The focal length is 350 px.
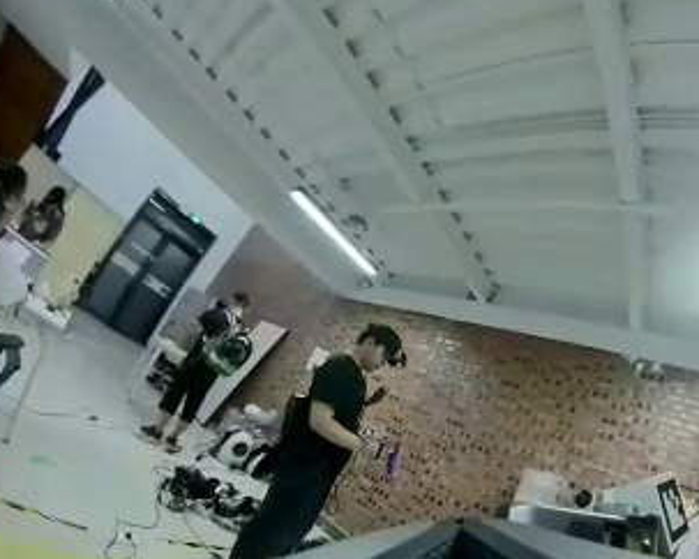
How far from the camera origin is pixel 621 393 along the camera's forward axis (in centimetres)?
197.7

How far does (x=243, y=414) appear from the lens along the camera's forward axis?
14.411ft

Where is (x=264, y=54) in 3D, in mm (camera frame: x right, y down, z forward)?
(-715, -1713, 2605)

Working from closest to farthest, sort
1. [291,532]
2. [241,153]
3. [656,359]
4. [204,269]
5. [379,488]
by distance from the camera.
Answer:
[291,532], [656,359], [379,488], [241,153], [204,269]

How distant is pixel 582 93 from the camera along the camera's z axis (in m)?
1.452

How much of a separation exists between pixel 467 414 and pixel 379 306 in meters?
1.997

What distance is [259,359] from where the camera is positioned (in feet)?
17.320

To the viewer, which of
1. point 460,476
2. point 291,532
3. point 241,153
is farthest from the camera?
point 241,153

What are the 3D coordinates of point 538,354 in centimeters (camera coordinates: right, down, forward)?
(161.7, 62.5, 265.3)

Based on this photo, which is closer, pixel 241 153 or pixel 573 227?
pixel 573 227

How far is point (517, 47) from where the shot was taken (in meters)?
1.506

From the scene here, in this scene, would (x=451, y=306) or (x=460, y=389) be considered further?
(x=451, y=306)

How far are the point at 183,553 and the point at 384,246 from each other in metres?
3.414

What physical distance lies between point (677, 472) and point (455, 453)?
1.759 metres

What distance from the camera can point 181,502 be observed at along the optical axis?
6.866 ft

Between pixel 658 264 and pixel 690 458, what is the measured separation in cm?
141.6

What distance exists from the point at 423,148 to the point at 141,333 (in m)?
8.218

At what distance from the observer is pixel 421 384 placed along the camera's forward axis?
10.792 ft

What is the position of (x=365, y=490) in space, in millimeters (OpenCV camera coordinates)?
(65, 1965, 2934)

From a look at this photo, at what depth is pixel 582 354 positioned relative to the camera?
2.380 metres

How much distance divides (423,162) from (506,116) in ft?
2.724

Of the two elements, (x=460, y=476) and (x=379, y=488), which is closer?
(x=460, y=476)

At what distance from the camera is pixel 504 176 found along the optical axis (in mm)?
2246
